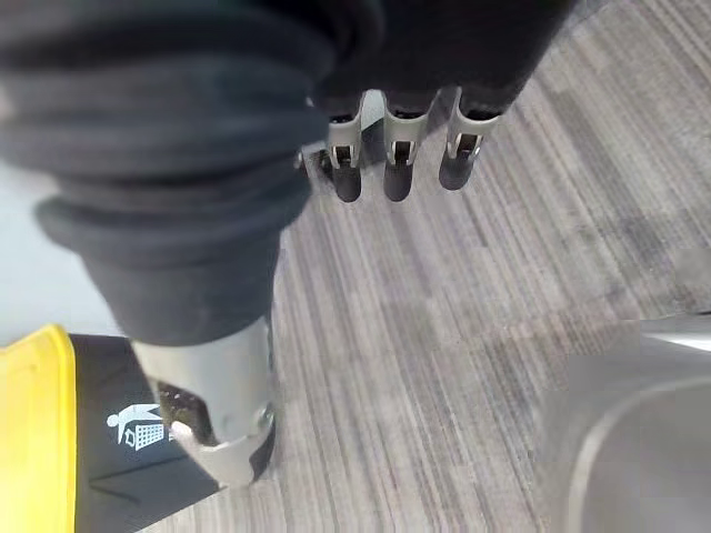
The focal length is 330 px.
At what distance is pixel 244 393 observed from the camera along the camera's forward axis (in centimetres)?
6.8

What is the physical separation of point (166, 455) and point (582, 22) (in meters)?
1.046

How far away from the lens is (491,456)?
53.8cm

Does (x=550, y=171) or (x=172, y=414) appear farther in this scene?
(x=550, y=171)

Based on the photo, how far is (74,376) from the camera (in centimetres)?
47.1

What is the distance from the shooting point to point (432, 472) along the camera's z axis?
1.901 feet

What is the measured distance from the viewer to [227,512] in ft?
2.628

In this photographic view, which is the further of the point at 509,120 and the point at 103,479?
the point at 509,120

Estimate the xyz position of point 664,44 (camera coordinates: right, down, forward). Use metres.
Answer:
(0.510, -0.369, 0.524)

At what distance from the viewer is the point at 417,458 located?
59.8 cm

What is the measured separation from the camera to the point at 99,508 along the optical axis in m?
0.451

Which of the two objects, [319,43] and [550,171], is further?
[550,171]

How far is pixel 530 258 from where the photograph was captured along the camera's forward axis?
56.8cm

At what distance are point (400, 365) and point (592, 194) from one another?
0.432m

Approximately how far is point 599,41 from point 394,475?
0.844 metres

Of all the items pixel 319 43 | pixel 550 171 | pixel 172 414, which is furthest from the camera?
pixel 550 171

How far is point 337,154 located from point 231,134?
95mm

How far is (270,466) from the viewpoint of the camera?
762 millimetres

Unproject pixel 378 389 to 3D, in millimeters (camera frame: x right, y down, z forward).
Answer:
(66, 222, 665)

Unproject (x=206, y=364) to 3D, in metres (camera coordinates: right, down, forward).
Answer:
(-0.025, 0.016, 0.060)

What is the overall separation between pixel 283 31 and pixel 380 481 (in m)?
0.715

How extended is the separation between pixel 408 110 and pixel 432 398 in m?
0.584

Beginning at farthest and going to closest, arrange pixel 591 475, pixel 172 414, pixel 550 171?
pixel 550 171, pixel 591 475, pixel 172 414
